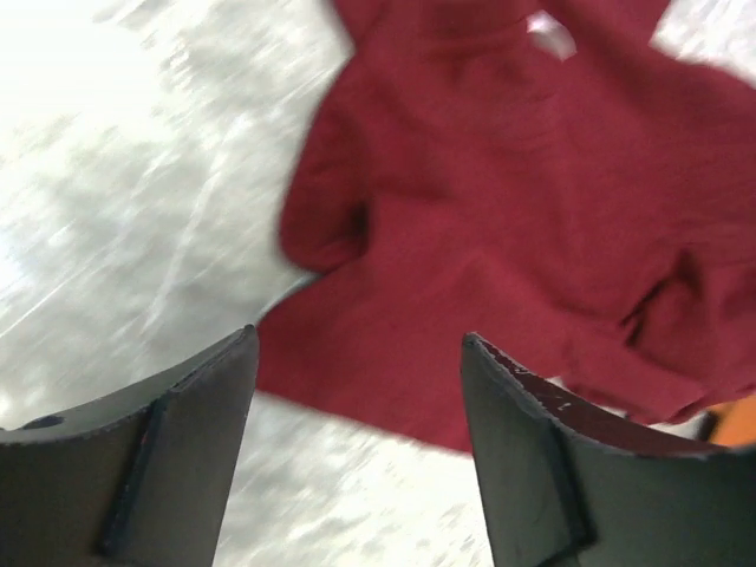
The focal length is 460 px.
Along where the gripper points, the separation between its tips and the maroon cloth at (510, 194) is 5.3 inches.
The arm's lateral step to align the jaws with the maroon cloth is 3.3 inches to the right.
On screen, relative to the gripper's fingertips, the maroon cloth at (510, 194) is higher.
